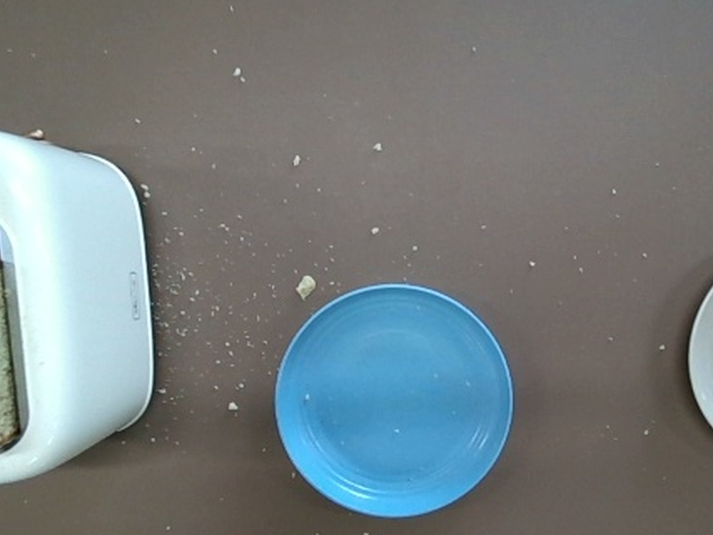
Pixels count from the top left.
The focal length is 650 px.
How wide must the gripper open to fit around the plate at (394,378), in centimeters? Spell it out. Twenty centimetres.
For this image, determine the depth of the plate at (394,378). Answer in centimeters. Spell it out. Fifty-six centimetres.
